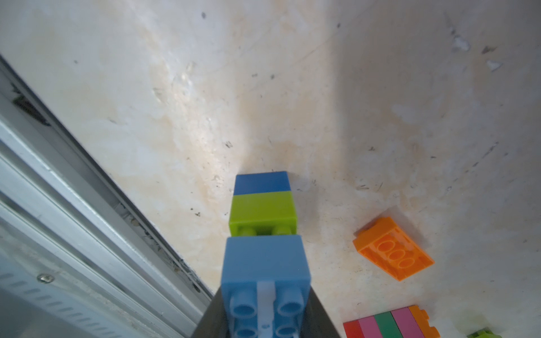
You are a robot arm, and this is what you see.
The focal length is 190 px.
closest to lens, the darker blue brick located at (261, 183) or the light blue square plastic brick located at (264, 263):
light blue square plastic brick
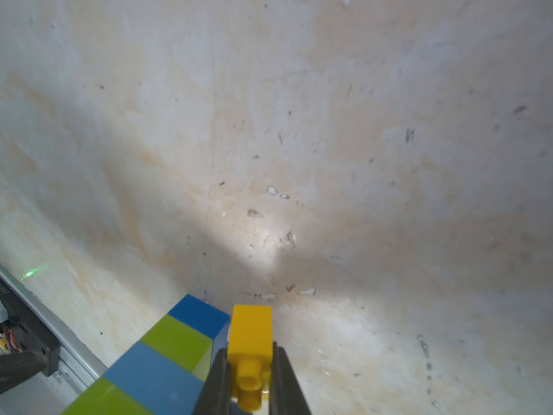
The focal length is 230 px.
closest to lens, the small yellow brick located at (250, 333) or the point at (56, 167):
small yellow brick located at (250, 333)
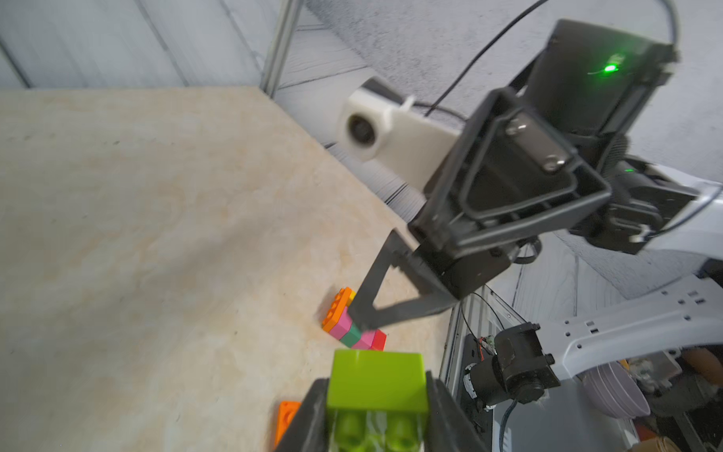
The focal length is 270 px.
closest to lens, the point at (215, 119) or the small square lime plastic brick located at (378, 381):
small square lime plastic brick located at (378, 381)
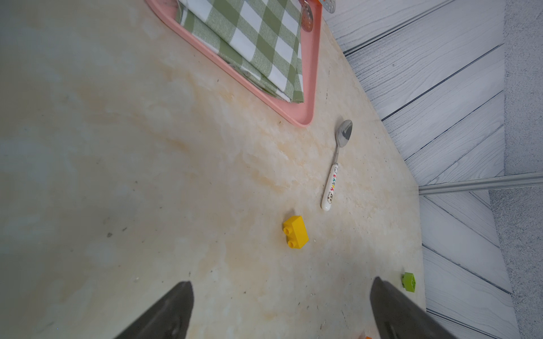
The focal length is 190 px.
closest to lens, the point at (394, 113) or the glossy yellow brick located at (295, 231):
glossy yellow brick located at (295, 231)
